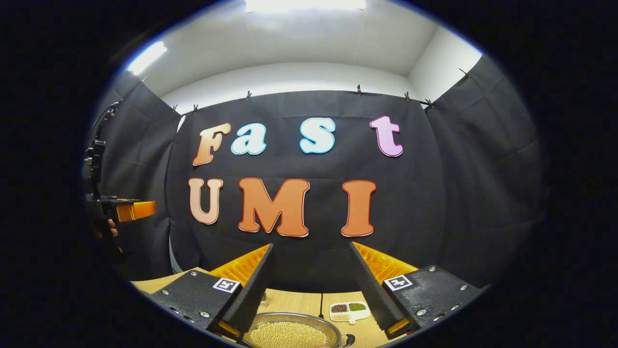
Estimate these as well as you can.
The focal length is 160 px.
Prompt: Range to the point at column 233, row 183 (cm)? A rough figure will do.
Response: ~56 centimetres

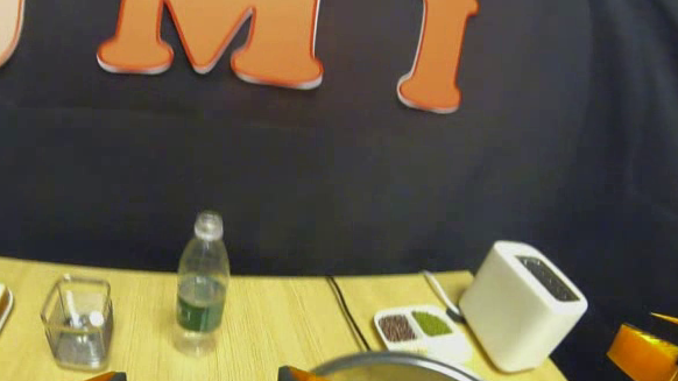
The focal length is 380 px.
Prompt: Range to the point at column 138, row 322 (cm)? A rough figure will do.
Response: ~42 centimetres

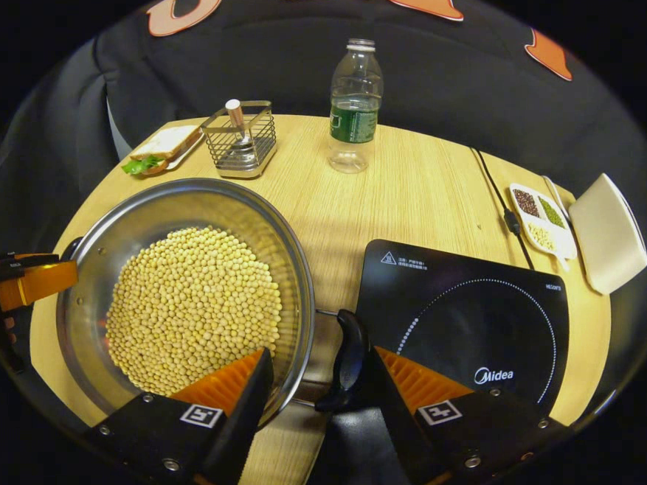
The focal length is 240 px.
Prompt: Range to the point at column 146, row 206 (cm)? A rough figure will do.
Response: ~18 centimetres

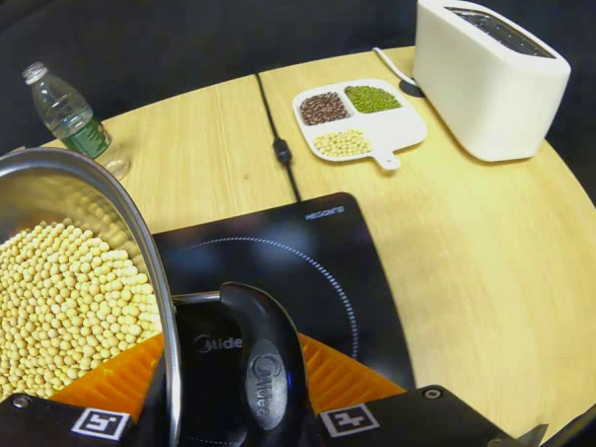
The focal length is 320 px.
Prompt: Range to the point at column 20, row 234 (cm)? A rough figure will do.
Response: ~16 centimetres

